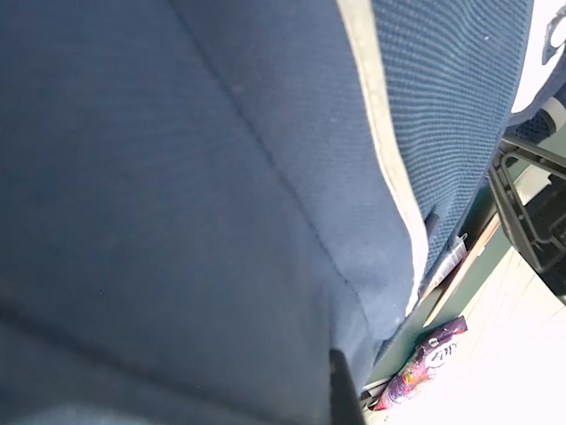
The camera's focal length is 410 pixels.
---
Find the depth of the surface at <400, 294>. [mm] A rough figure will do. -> around 151 millimeters
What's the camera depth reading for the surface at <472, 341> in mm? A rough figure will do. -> around 712 millimeters
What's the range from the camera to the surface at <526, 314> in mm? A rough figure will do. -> around 656 millimeters
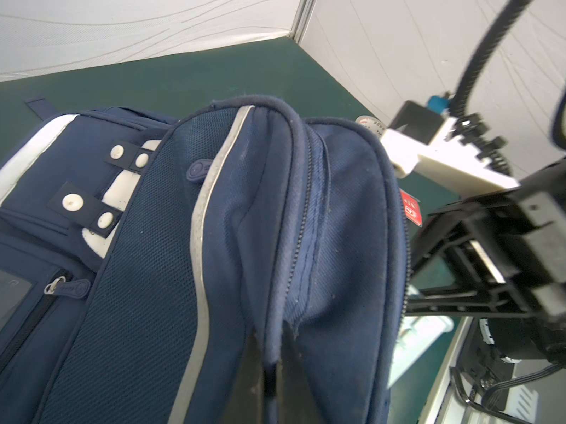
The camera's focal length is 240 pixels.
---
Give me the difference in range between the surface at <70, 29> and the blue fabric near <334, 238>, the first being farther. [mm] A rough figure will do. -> around 251 millimeters
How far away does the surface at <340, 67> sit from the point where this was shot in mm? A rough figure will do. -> around 665 millimeters
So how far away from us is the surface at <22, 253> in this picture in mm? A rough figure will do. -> around 186 millimeters
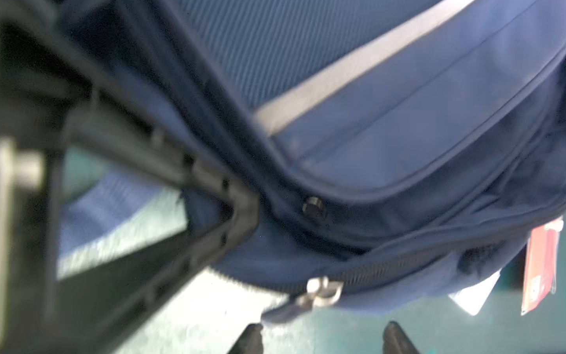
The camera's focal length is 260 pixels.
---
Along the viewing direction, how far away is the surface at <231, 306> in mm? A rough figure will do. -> around 216 millimeters
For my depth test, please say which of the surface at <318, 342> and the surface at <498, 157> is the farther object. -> the surface at <318, 342>
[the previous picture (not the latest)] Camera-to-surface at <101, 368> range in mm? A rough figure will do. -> around 115 millimeters
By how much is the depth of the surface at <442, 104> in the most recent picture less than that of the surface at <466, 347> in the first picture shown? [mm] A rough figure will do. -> 596 millimeters
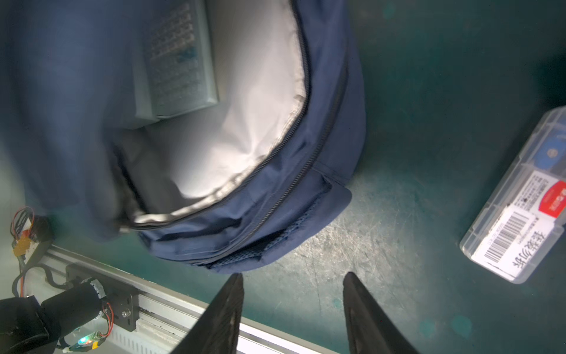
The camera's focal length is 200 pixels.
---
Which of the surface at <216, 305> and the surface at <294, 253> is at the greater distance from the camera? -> the surface at <294, 253>
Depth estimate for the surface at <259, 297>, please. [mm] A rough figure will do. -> around 257 millimeters
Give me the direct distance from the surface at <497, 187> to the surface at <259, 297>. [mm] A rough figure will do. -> around 272 millimeters
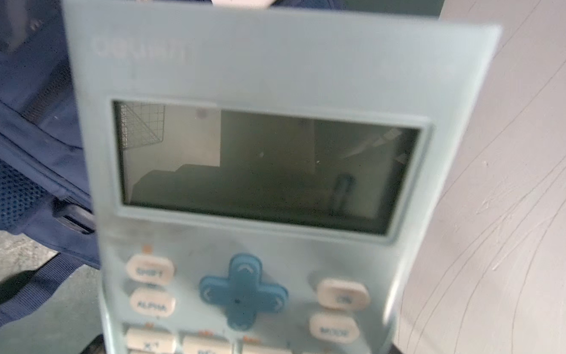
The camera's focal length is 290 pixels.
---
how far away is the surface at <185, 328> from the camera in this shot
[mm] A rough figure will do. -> around 72 millimeters
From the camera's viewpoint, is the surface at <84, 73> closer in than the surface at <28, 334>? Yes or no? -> yes
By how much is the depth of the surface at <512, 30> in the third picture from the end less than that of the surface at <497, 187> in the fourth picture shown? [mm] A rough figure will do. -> 33 millimeters
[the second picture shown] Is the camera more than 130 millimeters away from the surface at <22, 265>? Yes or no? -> yes
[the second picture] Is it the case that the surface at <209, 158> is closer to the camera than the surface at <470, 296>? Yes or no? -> yes
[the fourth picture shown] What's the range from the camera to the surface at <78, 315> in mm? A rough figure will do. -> around 321 millimeters
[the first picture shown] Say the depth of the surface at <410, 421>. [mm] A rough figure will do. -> around 784 millimeters
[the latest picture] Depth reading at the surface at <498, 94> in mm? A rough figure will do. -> around 638 millimeters
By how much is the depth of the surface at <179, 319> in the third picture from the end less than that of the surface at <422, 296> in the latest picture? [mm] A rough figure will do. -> 486 millimeters
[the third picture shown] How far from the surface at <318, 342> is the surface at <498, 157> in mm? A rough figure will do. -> around 201 millimeters
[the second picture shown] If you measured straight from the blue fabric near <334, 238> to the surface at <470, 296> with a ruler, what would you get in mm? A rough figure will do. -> around 133 millimeters
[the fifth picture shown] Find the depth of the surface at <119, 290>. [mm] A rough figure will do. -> around 67 millimeters
